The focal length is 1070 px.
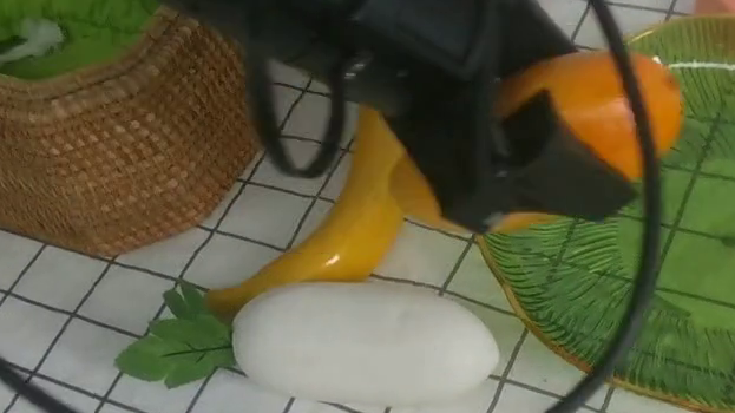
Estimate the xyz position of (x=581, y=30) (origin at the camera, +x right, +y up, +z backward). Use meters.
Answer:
(0.130, 0.108, -0.676)

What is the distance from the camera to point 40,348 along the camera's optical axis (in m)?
0.579

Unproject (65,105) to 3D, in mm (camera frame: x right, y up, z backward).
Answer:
(-149, 50, -524)

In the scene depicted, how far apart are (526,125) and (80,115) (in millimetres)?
248

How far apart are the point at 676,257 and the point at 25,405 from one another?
348mm

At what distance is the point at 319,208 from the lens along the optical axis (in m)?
0.612

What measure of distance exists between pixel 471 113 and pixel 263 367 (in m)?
0.201

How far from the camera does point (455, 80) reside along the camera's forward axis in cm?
36.6

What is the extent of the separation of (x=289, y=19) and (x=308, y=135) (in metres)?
0.310

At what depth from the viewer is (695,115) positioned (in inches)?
23.95

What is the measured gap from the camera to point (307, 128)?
2.158ft

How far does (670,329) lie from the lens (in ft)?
1.726

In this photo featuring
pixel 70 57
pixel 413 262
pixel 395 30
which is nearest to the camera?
pixel 395 30

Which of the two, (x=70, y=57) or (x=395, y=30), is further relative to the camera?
(x=70, y=57)

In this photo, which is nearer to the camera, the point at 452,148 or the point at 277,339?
the point at 452,148

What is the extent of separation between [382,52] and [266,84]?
50 mm

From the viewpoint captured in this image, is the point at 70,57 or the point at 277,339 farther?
the point at 70,57

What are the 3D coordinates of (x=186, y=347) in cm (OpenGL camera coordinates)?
(-8.9, -7.0, -52.0)

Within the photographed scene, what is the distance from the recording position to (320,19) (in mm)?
347

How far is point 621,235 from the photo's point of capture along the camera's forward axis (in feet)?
1.864

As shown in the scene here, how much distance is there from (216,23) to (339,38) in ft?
0.131

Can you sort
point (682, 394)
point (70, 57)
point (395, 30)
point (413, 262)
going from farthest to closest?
point (70, 57) > point (413, 262) > point (682, 394) > point (395, 30)

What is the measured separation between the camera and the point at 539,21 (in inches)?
16.58
